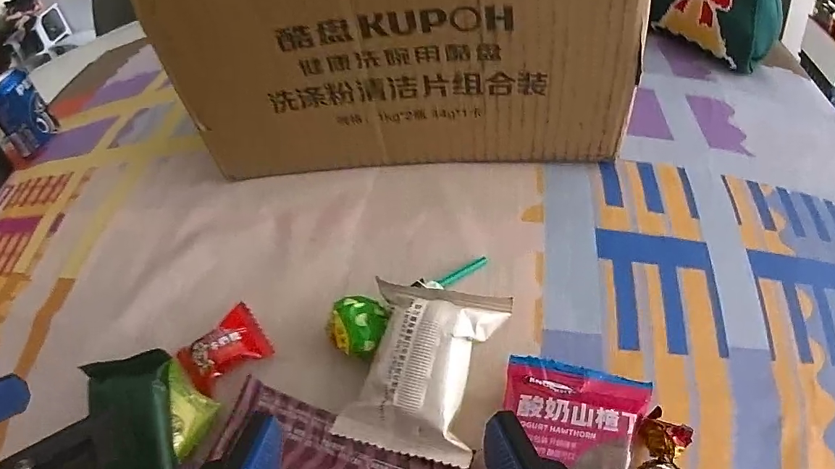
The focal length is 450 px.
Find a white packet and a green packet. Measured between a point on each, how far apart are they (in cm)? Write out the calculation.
White packet: at (406, 407), depth ≈ 14.2 cm
Green packet: at (165, 416), depth ≈ 15.6 cm
Difference across the image ≈ 9.3 cm
Depth difference = 15.6 - 14.2 = 1.4 cm
Distance = √(difference across the image² + depth difference²) = √(9.3² + 1.4²) = 9.4 cm
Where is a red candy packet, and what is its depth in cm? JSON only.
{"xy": [237, 338], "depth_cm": 17.9}
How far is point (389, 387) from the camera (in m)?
0.146
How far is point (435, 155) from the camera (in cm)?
22.5
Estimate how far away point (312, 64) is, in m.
0.181
